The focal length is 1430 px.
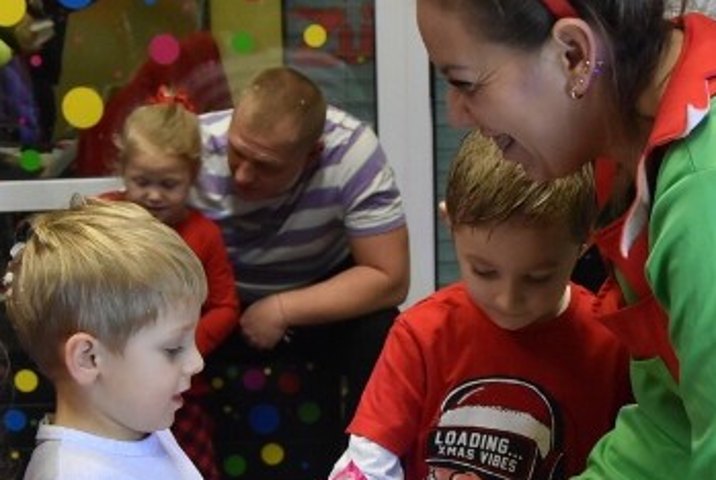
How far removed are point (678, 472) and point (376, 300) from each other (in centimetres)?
156

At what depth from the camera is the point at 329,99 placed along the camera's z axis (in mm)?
3525

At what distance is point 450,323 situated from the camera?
6.47ft

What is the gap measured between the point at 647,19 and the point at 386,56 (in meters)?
2.19

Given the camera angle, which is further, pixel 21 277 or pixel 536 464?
pixel 536 464

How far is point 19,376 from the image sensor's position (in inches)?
131

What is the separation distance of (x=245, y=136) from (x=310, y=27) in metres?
0.59

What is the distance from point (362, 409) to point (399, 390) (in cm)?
6

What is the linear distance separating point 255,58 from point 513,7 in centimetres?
223

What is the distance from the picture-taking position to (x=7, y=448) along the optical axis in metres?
3.41

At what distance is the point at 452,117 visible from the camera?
57.0 inches

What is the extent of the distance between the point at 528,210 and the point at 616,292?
0.28 meters

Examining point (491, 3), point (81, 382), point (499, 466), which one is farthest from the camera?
point (499, 466)

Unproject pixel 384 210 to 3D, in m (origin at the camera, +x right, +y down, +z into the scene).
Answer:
(0.06, -0.06, 3.10)

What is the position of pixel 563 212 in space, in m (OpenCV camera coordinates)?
(0.26, -0.03, 1.83)

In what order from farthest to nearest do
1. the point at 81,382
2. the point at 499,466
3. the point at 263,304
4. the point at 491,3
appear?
the point at 263,304
the point at 499,466
the point at 81,382
the point at 491,3

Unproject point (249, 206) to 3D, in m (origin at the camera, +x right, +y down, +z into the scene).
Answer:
(-0.23, -0.07, 3.09)

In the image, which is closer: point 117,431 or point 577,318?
point 117,431

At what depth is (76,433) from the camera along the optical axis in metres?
1.53

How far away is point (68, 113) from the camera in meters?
3.43

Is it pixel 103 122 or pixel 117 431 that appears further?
pixel 103 122

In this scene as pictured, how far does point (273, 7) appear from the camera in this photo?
136 inches

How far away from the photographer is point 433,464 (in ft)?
6.36
